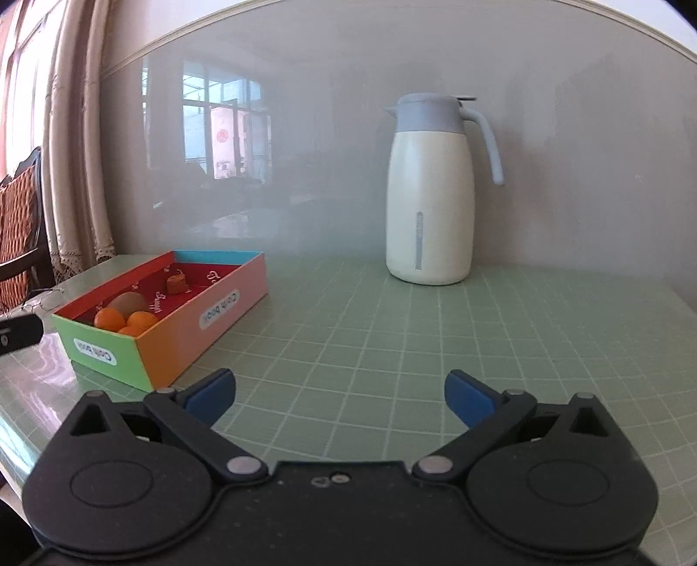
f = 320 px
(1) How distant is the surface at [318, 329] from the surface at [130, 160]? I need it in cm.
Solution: 69.8 centimetres
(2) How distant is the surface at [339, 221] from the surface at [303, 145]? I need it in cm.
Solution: 15.3 centimetres
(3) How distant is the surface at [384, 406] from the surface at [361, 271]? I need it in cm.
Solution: 29.8 centimetres
